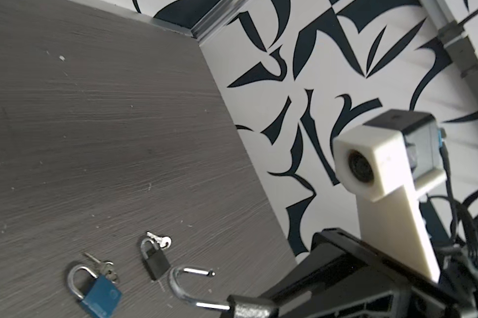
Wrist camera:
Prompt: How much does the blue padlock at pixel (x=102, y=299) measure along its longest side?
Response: Around 2.5 inches.

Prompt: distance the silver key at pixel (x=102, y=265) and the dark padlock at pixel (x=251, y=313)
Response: Around 11.0 inches.

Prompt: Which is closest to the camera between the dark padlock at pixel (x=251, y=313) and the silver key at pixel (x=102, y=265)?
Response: The dark padlock.

